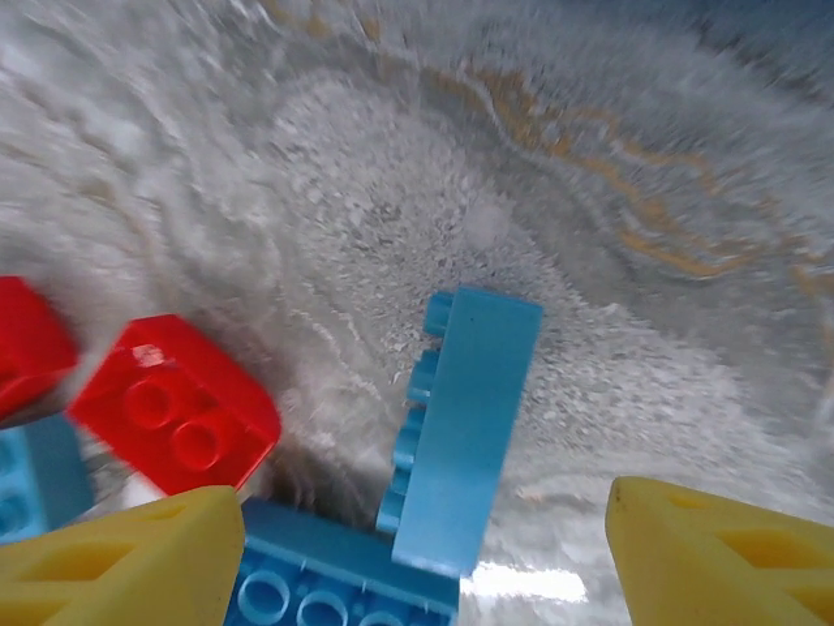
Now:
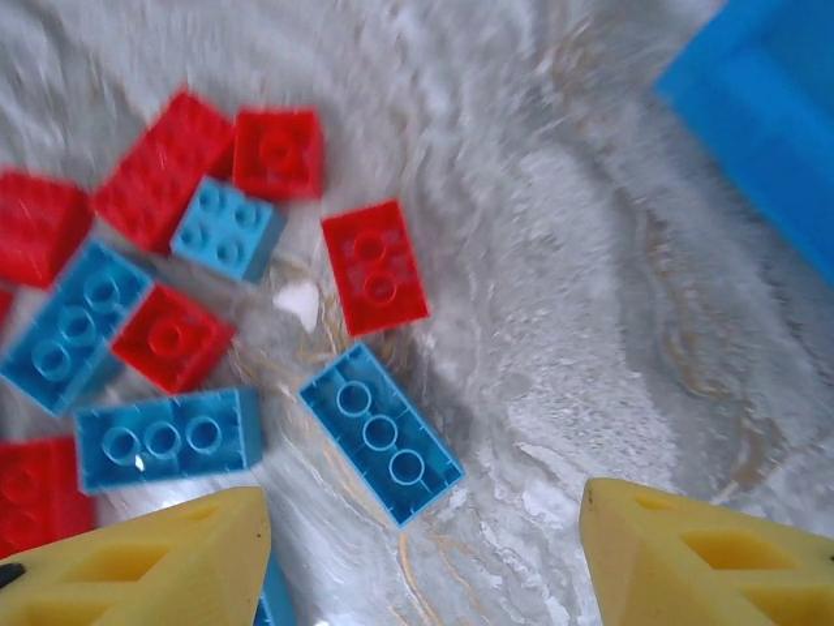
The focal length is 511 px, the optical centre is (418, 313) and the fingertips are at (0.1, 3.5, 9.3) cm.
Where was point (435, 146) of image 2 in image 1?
[163, 192]
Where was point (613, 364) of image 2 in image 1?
[570, 315]
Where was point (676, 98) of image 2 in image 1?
out of view
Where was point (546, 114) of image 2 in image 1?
[259, 45]
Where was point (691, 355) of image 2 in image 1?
[670, 230]
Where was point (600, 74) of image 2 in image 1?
out of view
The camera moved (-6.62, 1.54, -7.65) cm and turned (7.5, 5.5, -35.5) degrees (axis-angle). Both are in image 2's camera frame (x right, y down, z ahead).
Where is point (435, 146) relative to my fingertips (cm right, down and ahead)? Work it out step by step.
Match in image 1: (163, 192)
Lens distortion: small
With the camera's turn undone = (163, 192) rotated by (-7.5, -5.5, 35.5) degrees = (214, 114)
Parallax in x = 214 − 435 = -221 px
Pixels from centre = 214 − 418 = -204 px
Depth = (focal length × move right − pixels from centre × move ahead) / parallax = (511 × (-6.62) − (-204) × (-7.65)) / (-221) = (-3382.82 − 1560.6) / (-221) = -4943.42 / (-221) = 22.4 cm
Right of the camera = (x − centre x) × depth / focal length = (435 − 418) × 22.4 / 511 = 0.7 cm
Down from the camera = (y − centre y) × depth / focal length = (146 − 313) × 22.4 / 511 = -7.3 cm
Offset = (right, down, depth) − fingertips = (0.7, -7.3, 22.4) − (0.1, 3.5, 9.3) = (0.6, -10.8, 13.1) cm
Would the fingertips close on that exact spot? no
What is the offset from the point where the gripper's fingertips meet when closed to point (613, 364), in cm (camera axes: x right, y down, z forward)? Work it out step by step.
Match in image 1: (570, 315)
Lens distortion: small
With the camera's turn undone = (570, 315) rotated by (-7.5, -5.5, 35.5) degrees = (474, 451)
Parallax in x = 474 − 613 = -139 px
Pixels from centre = 474 − 418 = 56 px
Depth = (focal length × move right − pixels from centre × move ahead) / parallax = (511 × (-6.62) − 56 × (-7.65)) / (-139) = (-3382.82 − (-428.4)) / (-139) = -2954.42 / (-139) = 21.3 cm
Right of the camera = (x − centre x) × depth / focal length = (613 − 418) × 21.3 / 511 = 8.1 cm
Down from the camera = (y − centre y) × depth / focal length = (364 − 313) × 21.3 / 511 = 2.1 cm
Offset = (right, down, depth) − fingertips = (8.1, 2.1, 21.3) − (0.1, 3.5, 9.3) = (8.0, -1.4, 12.0) cm
Would the fingertips close on that exact spot? no
